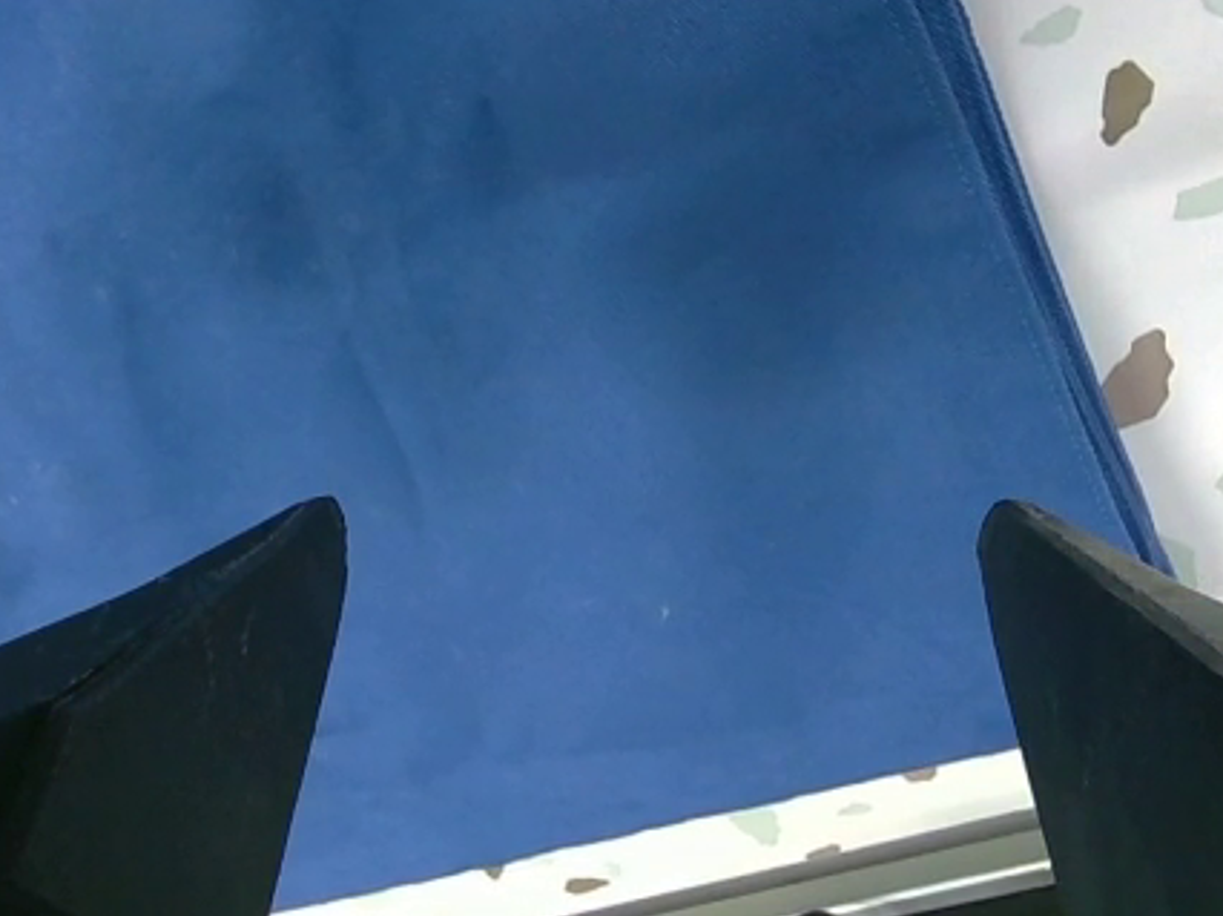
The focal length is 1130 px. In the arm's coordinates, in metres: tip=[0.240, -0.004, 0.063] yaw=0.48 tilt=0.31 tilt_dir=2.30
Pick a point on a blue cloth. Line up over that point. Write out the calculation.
Blue cloth: at (429, 104)
Where the gripper would land: (685, 338)
Error right in the image ~ -0.039 m
Error up in the image ~ 0.040 m
Image right, in the arm's axes = (cos(yaw), sin(yaw)) = (cos(0.48), sin(0.48)) = (0.887, 0.462)
Image up, in the arm's axes = (-sin(yaw), cos(yaw)) = (-0.462, 0.887)
Move = error right * image right + error up * image up = -0.039 * (0.887, 0.462) + 0.040 * (-0.462, 0.887) = (-0.053, 0.017) m
New position = tip + move = (0.240, -0.004) + (-0.053, 0.017) = (0.187, 0.013) m
Length of the move = sqrt((-0.053)**2 + 0.017**2) = 0.056 m
Lined up before moving (within 0.02 m)? 0.056 >= 0.02, so no
